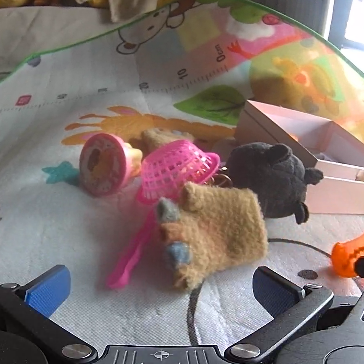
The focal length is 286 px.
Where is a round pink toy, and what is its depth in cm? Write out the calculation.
Location: (105, 166)
Endpoints: (103, 196), (115, 135)
Apparent span = sqrt((115 - 103)^2 + (196 - 135)^2) = 62 px
Real span ≈ 5.3 cm
Depth = focal length * real span / apparent span = 286 * 5.3 / 62 = 24.4 cm
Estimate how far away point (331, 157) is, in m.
0.455
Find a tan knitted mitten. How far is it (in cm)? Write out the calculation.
Location: (213, 234)
Endpoints: (202, 185), (223, 269)
Apparent span = sqrt((223 - 202)^2 + (269 - 185)^2) = 87 px
Real span ≈ 6.3 cm
Depth = focal length * real span / apparent span = 286 * 6.3 / 87 = 20.7 cm
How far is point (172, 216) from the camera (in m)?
0.184
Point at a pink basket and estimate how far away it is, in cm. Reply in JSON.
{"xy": [179, 168], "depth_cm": 21.9}
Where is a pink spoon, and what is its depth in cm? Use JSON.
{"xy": [132, 252], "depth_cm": 19.7}
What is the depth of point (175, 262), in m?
0.179
